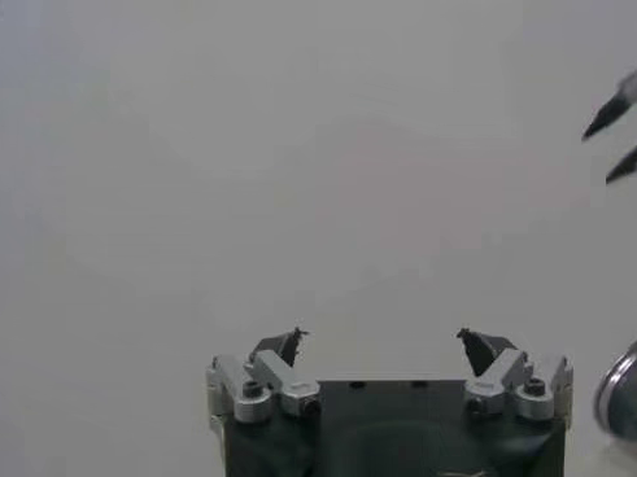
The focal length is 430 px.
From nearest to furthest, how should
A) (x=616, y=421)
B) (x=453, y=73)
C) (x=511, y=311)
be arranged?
(x=616, y=421) < (x=511, y=311) < (x=453, y=73)

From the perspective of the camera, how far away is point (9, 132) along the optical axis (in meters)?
0.741

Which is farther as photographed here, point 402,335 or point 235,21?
point 235,21

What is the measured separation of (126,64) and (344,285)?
0.519 m

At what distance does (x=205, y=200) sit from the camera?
2.280 ft

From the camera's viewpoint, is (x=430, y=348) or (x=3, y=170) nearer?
(x=430, y=348)

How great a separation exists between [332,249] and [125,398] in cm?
38.2

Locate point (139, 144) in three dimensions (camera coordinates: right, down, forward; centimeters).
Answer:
(-28.8, -15.2, 72.1)

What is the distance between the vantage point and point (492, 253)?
62.6cm

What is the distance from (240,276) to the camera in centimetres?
67.0

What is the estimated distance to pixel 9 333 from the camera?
2.252ft

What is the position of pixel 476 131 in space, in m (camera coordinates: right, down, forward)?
(0.255, -0.172, 0.665)

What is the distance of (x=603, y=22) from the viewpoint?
0.682 metres

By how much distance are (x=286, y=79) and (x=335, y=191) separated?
8.16 inches

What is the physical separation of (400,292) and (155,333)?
0.378 m

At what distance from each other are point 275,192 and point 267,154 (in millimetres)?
64

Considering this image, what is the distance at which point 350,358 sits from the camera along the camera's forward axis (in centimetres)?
62.9

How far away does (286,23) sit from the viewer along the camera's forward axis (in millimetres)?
727

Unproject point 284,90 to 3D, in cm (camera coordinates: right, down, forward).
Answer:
(-5.3, -24.4, 71.0)

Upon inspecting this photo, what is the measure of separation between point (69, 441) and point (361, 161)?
0.606 m

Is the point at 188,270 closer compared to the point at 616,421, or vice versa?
the point at 616,421

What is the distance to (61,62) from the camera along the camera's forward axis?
75.3 cm

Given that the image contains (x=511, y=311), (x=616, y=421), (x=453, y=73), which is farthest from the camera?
(x=453, y=73)
